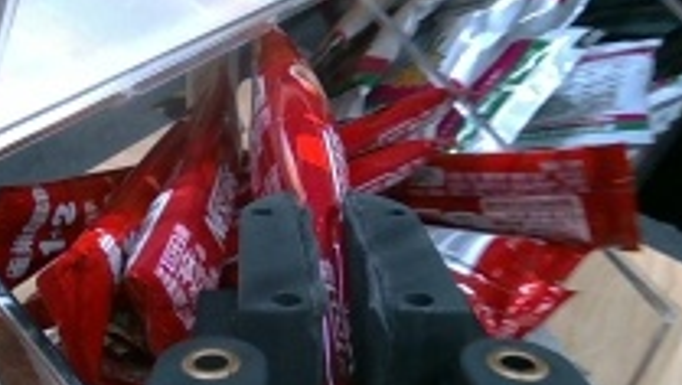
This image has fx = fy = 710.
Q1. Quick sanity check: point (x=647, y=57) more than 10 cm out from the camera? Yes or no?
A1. yes

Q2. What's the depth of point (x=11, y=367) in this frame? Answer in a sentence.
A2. The distance from the camera to point (x=11, y=367) is 12.2 cm.

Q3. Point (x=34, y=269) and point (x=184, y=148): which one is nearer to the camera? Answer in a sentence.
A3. Point (x=34, y=269) and point (x=184, y=148) differ in depth, and the closer of them is point (x=34, y=269).

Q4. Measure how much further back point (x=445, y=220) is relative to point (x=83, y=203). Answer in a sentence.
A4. The camera's distance to point (x=445, y=220) is greater than its distance to point (x=83, y=203) by 5.1 cm.

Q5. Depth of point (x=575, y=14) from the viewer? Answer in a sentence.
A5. The depth at point (x=575, y=14) is 26.2 cm.

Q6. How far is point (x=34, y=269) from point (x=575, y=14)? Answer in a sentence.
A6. Measured in 3D, the distance from point (x=34, y=269) to point (x=575, y=14) is 20.7 cm.

